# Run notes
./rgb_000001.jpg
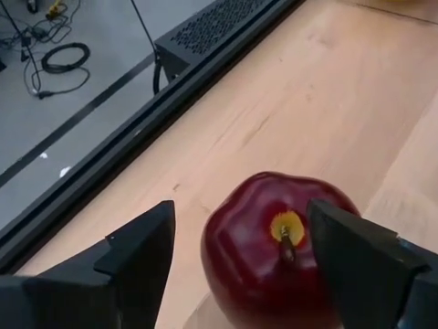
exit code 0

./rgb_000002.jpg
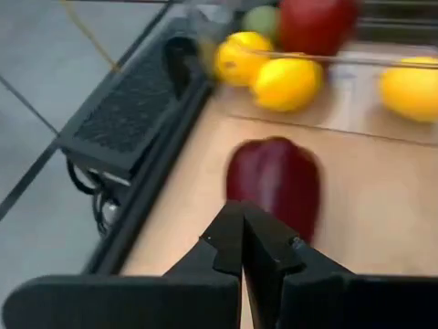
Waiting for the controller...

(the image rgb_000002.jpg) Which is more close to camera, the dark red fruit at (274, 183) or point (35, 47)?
I'd say the dark red fruit at (274, 183).
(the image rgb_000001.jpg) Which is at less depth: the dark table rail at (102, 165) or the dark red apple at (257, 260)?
That would be the dark red apple.
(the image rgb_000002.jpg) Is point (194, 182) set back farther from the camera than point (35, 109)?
No.
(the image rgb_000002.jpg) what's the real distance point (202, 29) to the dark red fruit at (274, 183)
It's about 17.4 centimetres.
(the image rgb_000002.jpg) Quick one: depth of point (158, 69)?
Around 84.1 centimetres.
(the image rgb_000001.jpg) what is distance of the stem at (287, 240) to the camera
Its depth is about 10.5 centimetres.
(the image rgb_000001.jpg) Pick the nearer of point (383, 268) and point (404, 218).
point (383, 268)
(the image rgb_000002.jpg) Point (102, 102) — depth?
Estimated at 78.9 centimetres.
